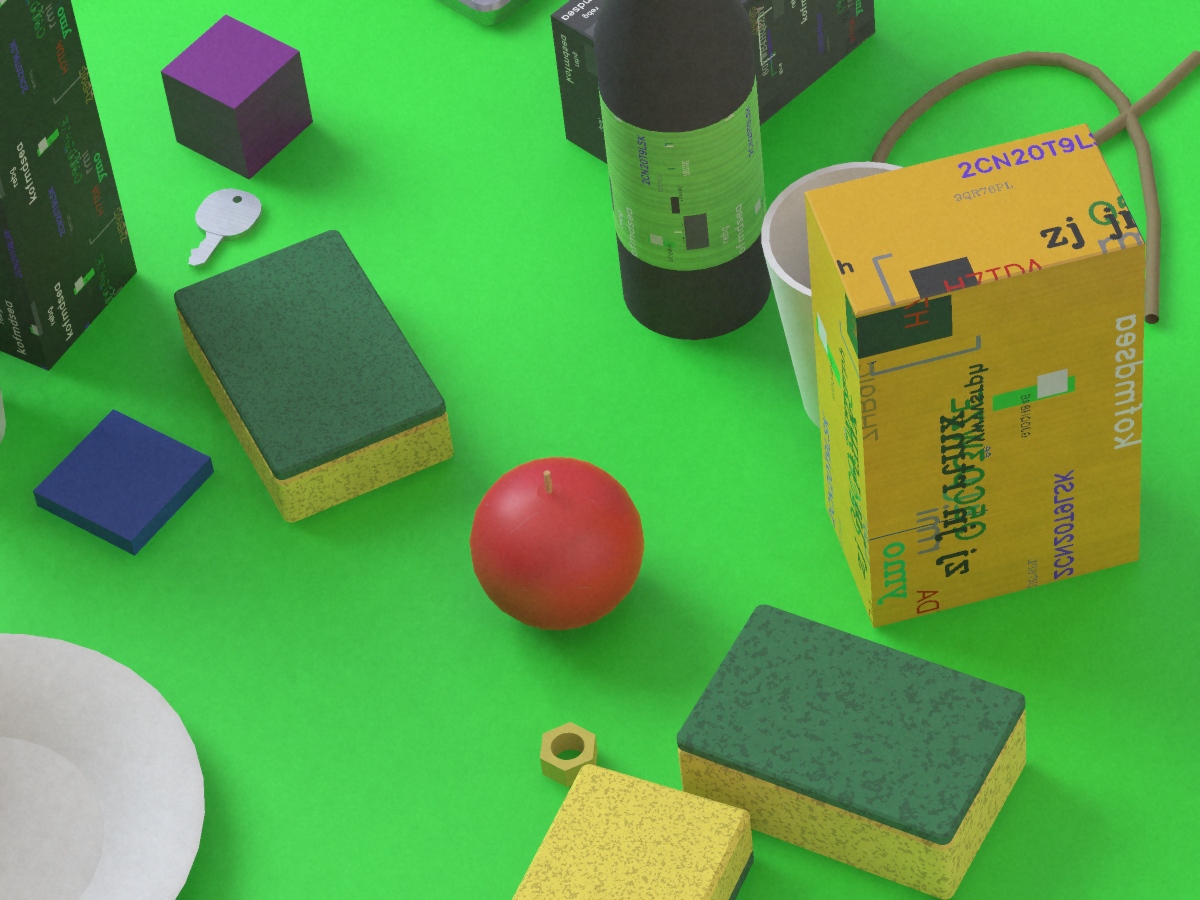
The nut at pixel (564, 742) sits 4.9 ft from the camera.
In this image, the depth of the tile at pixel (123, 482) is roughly 5.2 ft.
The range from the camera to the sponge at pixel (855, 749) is 4.7 ft.
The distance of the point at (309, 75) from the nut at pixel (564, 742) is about 1.3 ft.
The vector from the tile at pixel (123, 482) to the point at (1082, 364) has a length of 1.3 ft.
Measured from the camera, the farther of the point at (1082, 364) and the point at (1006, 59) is the point at (1006, 59).
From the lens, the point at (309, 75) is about 5.7 ft away.
